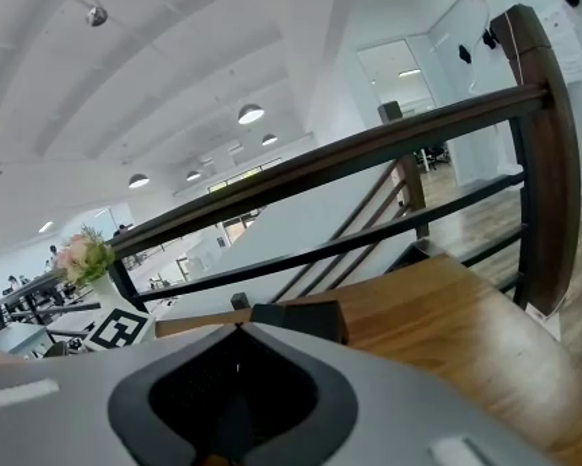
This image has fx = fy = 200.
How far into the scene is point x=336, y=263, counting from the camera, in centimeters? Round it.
about 207 centimeters
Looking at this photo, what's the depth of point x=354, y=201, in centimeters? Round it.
about 199 centimeters
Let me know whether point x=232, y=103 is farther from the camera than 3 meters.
yes
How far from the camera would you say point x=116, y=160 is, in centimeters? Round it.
about 427 centimeters
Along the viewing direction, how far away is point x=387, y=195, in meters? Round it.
about 1.94 meters
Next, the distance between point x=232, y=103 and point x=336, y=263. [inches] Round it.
about 195 inches
